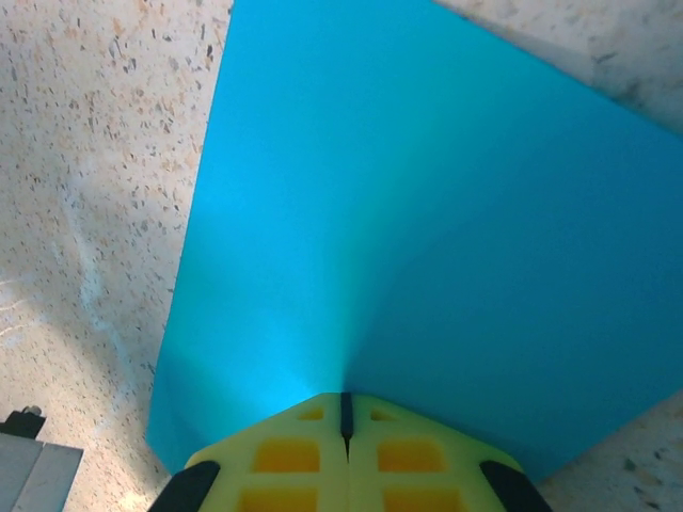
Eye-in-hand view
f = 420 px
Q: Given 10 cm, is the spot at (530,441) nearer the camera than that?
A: yes
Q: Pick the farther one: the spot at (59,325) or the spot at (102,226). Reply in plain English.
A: The spot at (59,325) sits farther back.
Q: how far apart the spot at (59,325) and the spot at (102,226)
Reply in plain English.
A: Best guess: 9.5 cm.
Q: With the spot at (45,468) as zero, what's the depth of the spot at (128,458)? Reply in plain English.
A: It's 10.4 cm deeper.
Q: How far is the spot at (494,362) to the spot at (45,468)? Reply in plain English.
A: Looks like 10.4 cm.
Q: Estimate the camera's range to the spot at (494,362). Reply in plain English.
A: About 7.0 cm.
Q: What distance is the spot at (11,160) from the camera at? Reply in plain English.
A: It's roughly 17.8 cm from the lens.
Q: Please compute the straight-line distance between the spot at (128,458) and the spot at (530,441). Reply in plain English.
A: 20.0 cm
